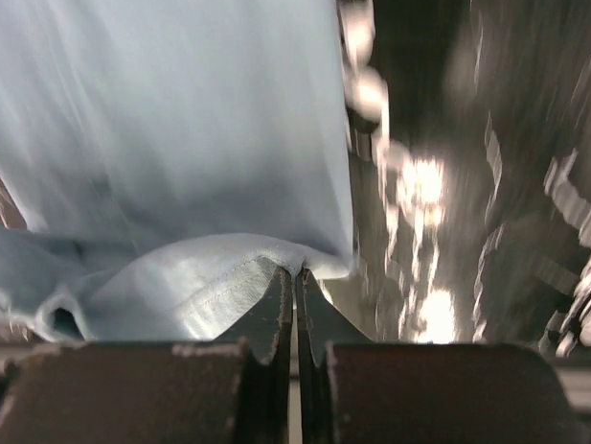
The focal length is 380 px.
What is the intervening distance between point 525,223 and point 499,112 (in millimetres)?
62

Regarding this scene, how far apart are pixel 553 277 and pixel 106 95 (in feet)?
0.886

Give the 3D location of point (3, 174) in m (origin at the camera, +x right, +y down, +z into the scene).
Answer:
(-0.203, -0.033, 0.260)

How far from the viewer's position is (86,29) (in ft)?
0.645

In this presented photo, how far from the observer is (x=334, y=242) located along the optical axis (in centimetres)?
21.8

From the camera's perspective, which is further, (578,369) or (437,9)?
(578,369)

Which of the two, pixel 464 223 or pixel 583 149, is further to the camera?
pixel 464 223

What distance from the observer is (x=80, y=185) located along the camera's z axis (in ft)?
0.803

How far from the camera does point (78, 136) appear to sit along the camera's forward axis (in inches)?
9.03

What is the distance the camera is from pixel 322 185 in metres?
0.207

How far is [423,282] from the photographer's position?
228 millimetres

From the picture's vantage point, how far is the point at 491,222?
0.199 m

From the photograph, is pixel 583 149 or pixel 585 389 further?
pixel 585 389

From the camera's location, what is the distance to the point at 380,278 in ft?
0.768

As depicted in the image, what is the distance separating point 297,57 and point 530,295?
185mm

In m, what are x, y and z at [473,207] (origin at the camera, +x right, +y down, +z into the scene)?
(0.095, -0.008, 0.198)

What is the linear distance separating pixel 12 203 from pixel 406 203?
28.5 cm
